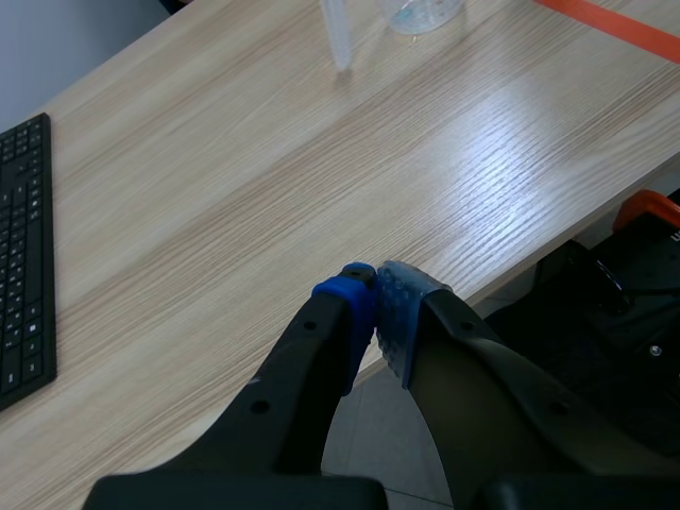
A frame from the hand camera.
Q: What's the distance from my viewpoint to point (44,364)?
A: roughly 33.2 cm
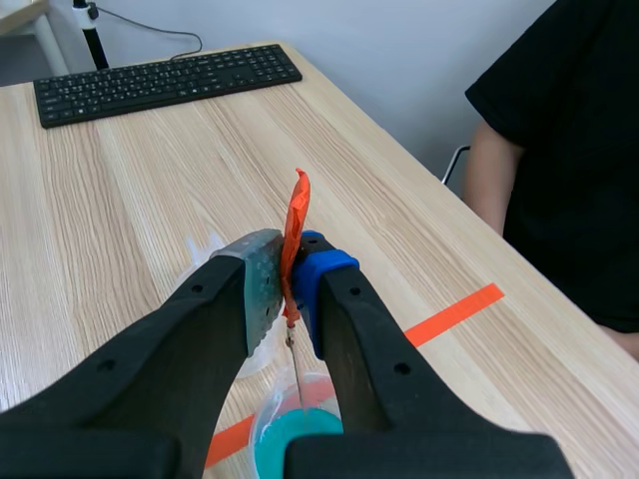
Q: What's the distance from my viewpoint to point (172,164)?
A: roughly 54.1 cm
